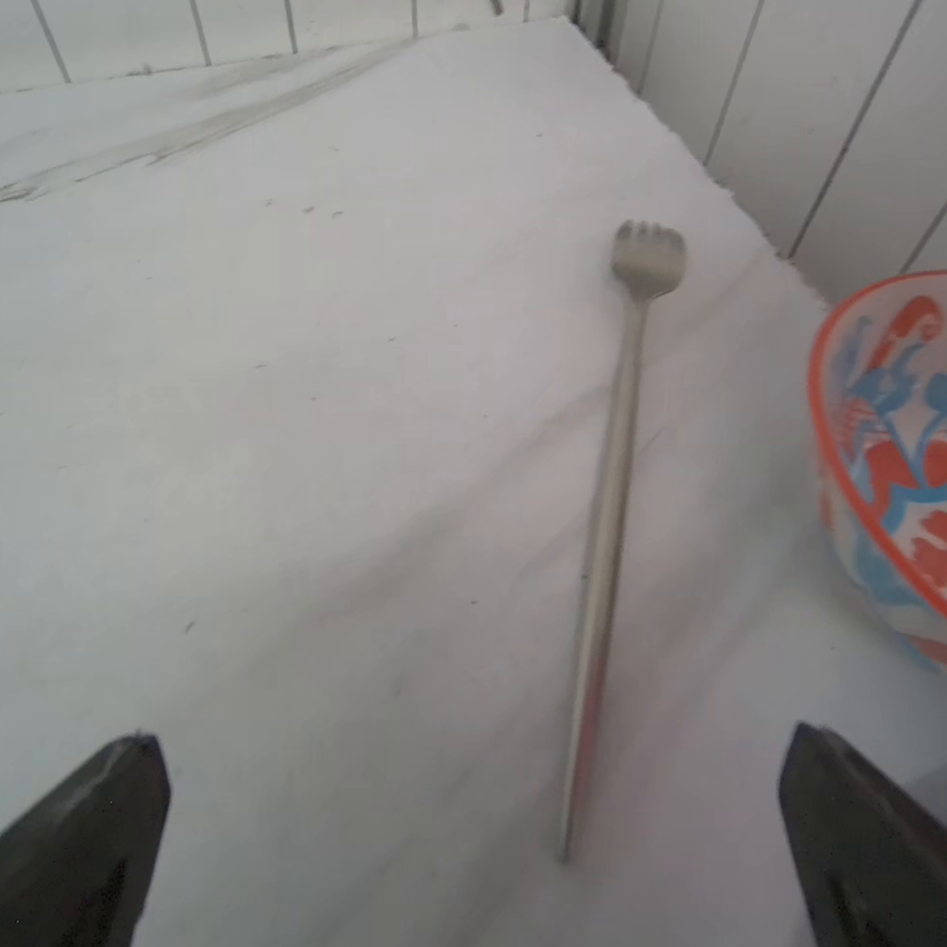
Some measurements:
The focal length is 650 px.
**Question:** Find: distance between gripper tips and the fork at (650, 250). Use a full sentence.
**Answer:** The fork at (650, 250) is located 0.212 m from the end effector's fingertips.

